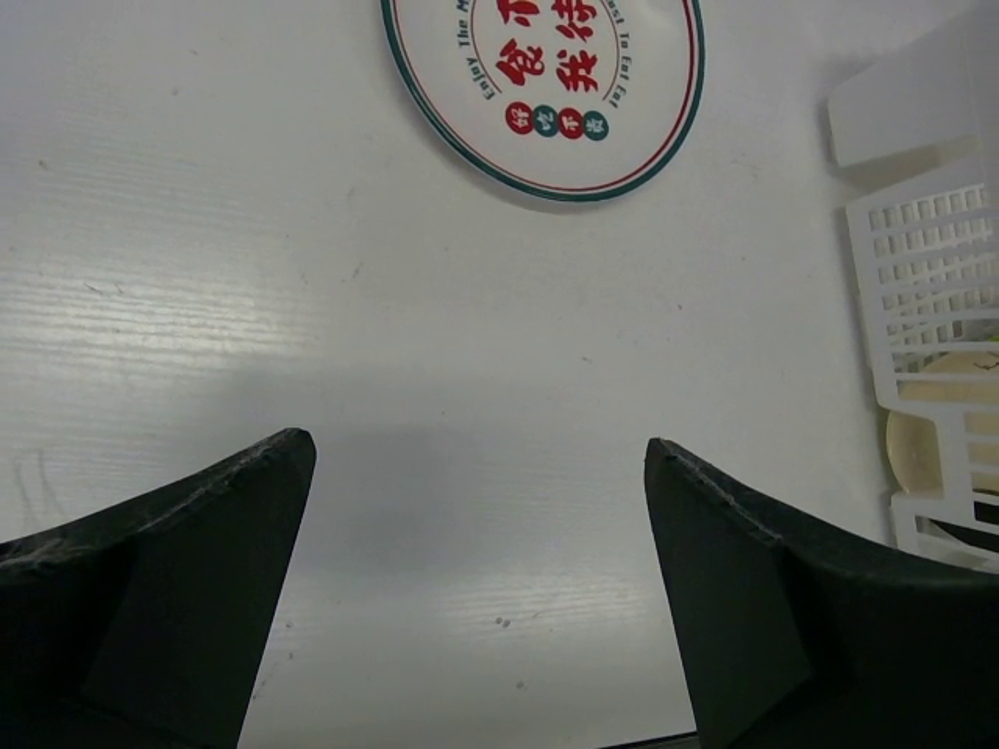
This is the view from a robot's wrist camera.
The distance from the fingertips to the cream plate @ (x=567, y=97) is 282 millimeters.
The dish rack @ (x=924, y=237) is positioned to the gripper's right.
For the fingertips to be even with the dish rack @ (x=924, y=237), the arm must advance 262 millimeters.
